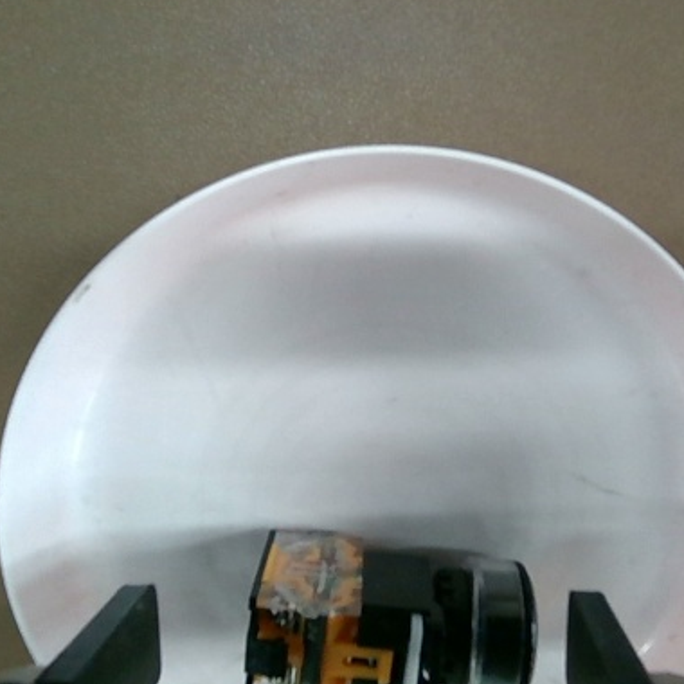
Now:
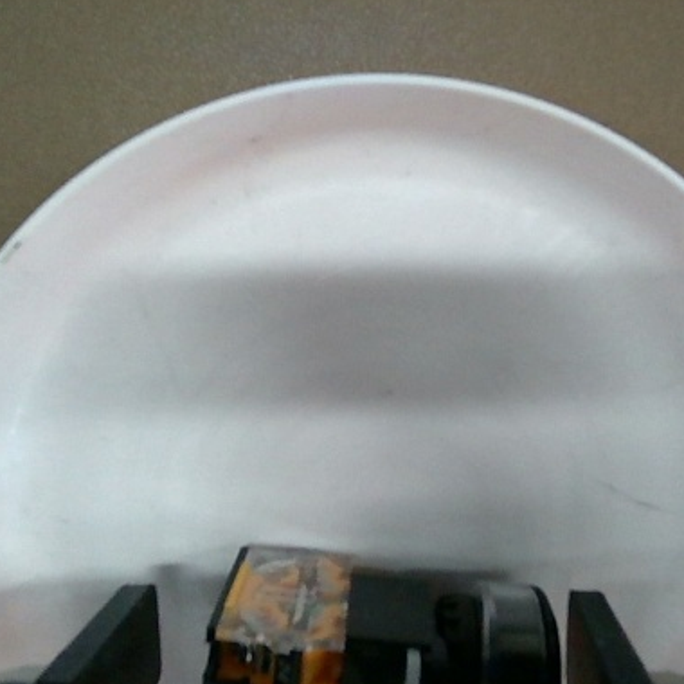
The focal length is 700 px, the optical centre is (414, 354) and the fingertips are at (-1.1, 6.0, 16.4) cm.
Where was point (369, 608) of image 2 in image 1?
[379, 580]
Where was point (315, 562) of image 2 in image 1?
[333, 542]
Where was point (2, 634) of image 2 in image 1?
[69, 597]
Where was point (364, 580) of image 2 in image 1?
[374, 557]
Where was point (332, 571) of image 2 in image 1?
[347, 550]
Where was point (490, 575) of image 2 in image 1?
[479, 552]
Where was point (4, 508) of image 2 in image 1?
[72, 500]
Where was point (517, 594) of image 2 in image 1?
[501, 568]
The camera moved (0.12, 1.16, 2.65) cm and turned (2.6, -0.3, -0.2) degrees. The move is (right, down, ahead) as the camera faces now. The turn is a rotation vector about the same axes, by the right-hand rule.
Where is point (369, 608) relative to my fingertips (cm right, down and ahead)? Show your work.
Match in image 1: (379, 580)
Lens distortion: small
Without the rotation = (379, 580) rotated by (-2.6, 0.3, 0.2) degrees = (381, 615)
Disparity in x = 381 - 369 = 12 px
Pixels from centre = 381 - 414 = -33 px
Depth = (focal length * move right - pixels from centre * move ahead) / disparity = (700 * 0.12 - (-33) * 2.65) / 12 = (84 - (-87.45)) / 12 = 171.45 / 12 = 14.3 cm
Right of the camera = (x - centre x) * depth / focal length = (369 - 414) * 14.3 / 700 = -0.9 cm
Down from the camera = (y - centre y) * depth / focal length = (608 - 354) * 14.3 / 700 = 5.2 cm
From the fingertips = (right, down, depth) - fingertips = (-0.9, 5.2, 14.3) - (-1.1, 6.0, 16.4) = (0.2, -0.8, -2.1) cm
If I closed now, would that point be between the fingertips? yes
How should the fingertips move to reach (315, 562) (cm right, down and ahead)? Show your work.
Match in image 1: (333, 542)
Lens distortion: small
Without the rotation = (333, 542) rotated by (-2.6, 0.3, 0.2) degrees = (335, 576)
Disparity in x = 335 - 315 = 20 px
Pixels from centre = 335 - 414 = -79 px
Depth = (focal length * move right - pixels from centre * move ahead) / disparity = (700 * 0.12 - (-79) * 2.65) / 20 = (84 - (-209.35)) / 20 = 293.35 / 20 = 14.7 cm
Right of the camera = (x - centre x) * depth / focal length = (315 - 414) * 14.7 / 700 = -2.1 cm
Down from the camera = (y - centre y) * depth / focal length = (562 - 354) * 14.7 / 700 = 4.4 cm
From the fingertips = (right, down, depth) - fingertips = (-2.1, 4.4, 14.7) - (-1.1, 6.0, 16.4) = (-1.0, -1.6, -1.7) cm
If I closed now, would that point be between the fingertips? maybe
